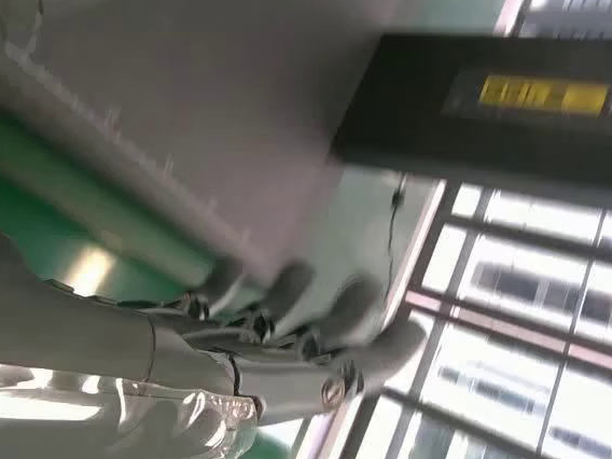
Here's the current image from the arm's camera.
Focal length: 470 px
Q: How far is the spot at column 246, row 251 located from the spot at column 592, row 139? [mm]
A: The estimated distance from the spot at column 592, row 139 to the spot at column 246, row 251 is 232mm.
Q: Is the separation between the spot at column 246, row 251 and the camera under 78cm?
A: yes
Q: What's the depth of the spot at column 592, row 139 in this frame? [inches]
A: The spot at column 592, row 139 lies at roughly 11.4in from the camera.
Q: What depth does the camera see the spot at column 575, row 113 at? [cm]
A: In this image, the depth of the spot at column 575, row 113 is roughly 29.8cm.
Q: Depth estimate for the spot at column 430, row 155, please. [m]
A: In this image, the depth of the spot at column 430, row 155 is roughly 0.327m.
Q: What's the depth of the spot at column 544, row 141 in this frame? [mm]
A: From where the picture was taken, the spot at column 544, row 141 is about 299mm away.
